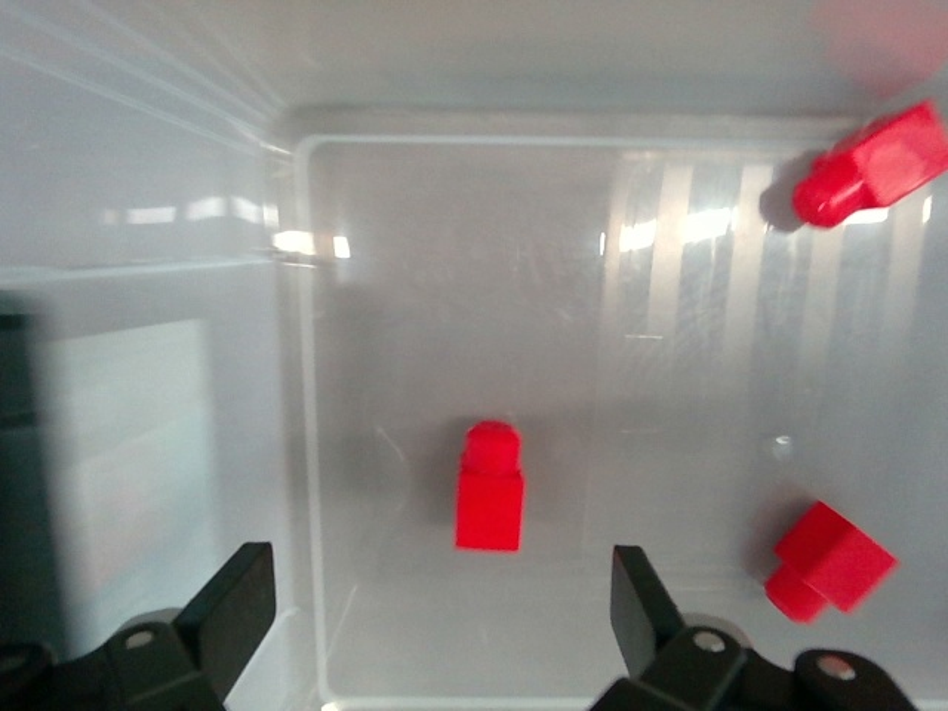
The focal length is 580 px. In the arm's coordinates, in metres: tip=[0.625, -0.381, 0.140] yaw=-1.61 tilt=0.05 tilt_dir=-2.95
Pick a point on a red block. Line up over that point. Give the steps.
Red block: at (492, 480)
Spot straight below the gripper: (455, 444)
Offset right in the picture ≈ 0.018 m
Offset up in the picture ≈ -0.006 m
Picture right, in the arm's axes = (cos(yaw), sin(yaw)) = (cos(-1.61), sin(-1.61)) = (-0.039, -0.999)
Picture up, in the arm's axes = (-sin(yaw), cos(yaw)) = (0.999, -0.039)
Move = offset right · picture right + offset up · picture up = 0.018 · (-0.039, -0.999) + (-0.006) · (0.999, -0.039) = (-0.007, -0.018) m
New position = tip + move = (0.625, -0.381) + (-0.007, -0.018) = (0.618, -0.399) m
Distance to move = √((-0.007)² + (-0.018)²) = 0.019 m
Lined up already (within 0.02 m)? 0.019 < 0.02, so yes
